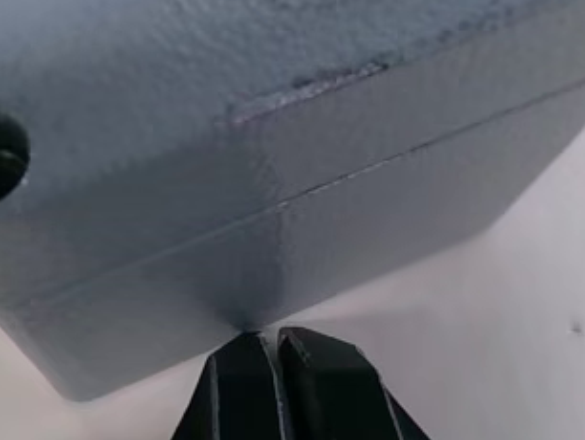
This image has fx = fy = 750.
The nearer to the camera, of the spot at pixel [287, 341] and the spot at pixel [410, 259], is the spot at pixel [287, 341].
The camera's distance to the spot at pixel [534, 427] comes out to 0.103 m.
Between the spot at pixel [528, 215] and the spot at pixel [50, 425], the lens is nearest to the spot at pixel [50, 425].
The camera sees the spot at pixel [92, 286] at a depth of 0.066 m.
Relative to the camera, the spot at pixel [505, 391] sits at a depth of 0.105 m.
